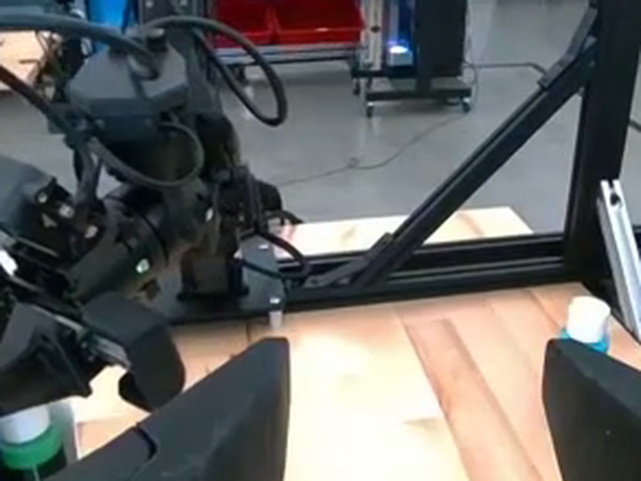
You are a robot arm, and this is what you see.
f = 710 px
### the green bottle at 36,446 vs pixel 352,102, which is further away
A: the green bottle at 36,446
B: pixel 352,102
B

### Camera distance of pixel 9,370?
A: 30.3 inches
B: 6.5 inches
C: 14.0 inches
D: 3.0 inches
C

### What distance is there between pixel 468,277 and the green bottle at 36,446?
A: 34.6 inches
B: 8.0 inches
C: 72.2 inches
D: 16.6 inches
D

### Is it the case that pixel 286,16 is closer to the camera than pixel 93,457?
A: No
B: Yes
A

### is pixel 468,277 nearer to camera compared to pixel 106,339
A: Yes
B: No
B

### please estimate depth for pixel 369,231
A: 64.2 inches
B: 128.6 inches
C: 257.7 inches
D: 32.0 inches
D

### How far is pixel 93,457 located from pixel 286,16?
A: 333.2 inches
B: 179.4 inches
B

